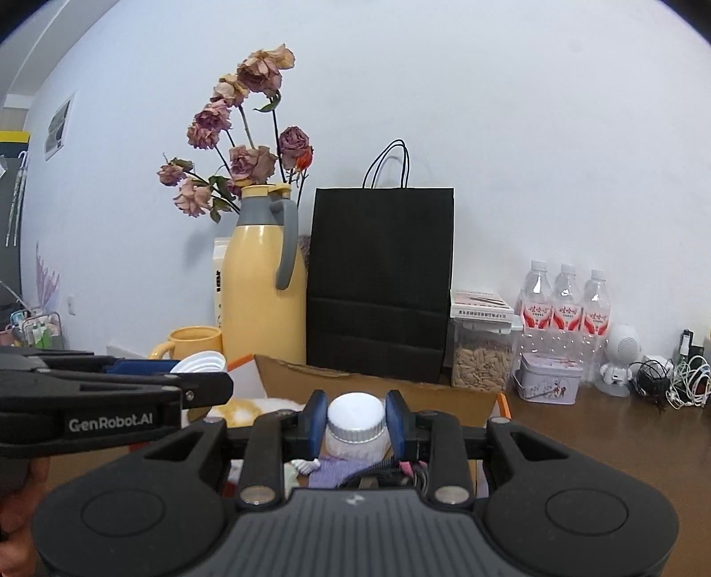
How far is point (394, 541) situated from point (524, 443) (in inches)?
2.04

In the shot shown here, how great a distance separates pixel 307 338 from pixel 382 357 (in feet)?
0.479

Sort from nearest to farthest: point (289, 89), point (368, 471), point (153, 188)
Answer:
1. point (368, 471)
2. point (289, 89)
3. point (153, 188)

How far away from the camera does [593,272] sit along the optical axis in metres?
0.496

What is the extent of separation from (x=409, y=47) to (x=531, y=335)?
25.74 inches

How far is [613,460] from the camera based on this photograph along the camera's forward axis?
0.961 ft

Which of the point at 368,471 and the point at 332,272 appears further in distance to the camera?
the point at 332,272

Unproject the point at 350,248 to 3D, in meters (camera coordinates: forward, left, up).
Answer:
(0.562, 0.009, 0.124)

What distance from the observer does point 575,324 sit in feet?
1.648

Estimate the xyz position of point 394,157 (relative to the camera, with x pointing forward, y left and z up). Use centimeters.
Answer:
(59.9, -7.7, 32.6)

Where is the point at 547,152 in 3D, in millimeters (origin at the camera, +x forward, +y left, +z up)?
(501, -371, 328)

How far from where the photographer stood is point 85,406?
0.232ft

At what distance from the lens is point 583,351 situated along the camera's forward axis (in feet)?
1.645

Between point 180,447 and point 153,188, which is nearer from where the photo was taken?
point 180,447

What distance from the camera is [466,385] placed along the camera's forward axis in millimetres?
515

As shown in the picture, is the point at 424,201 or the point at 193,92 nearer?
the point at 424,201

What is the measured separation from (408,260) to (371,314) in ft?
0.365

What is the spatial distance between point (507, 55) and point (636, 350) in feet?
2.131

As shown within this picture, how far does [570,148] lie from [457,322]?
43.2 centimetres

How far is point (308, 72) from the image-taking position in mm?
613

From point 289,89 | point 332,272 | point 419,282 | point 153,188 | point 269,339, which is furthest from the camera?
point 153,188

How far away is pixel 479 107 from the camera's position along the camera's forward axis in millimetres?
523

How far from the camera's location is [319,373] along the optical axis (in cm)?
40.8
